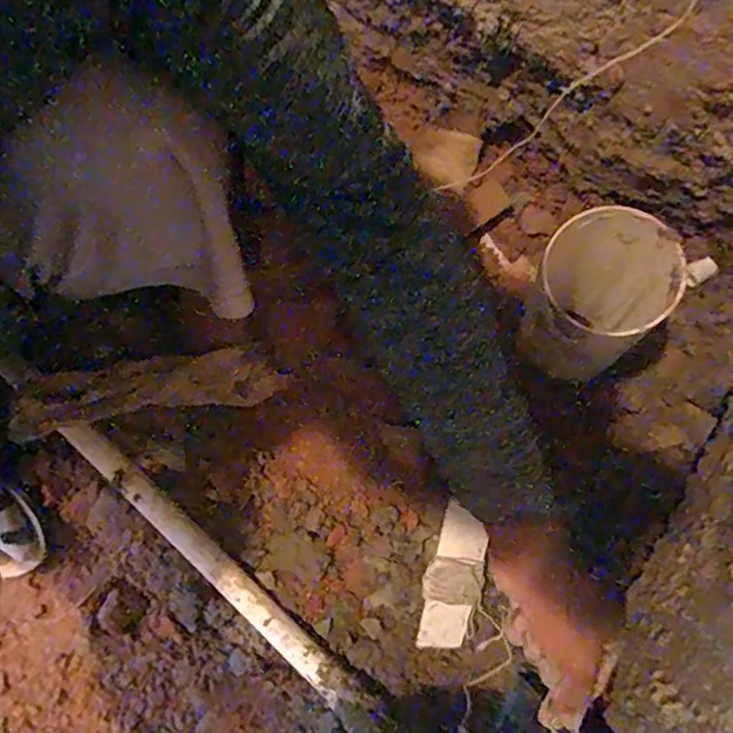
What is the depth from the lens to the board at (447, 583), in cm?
55.2
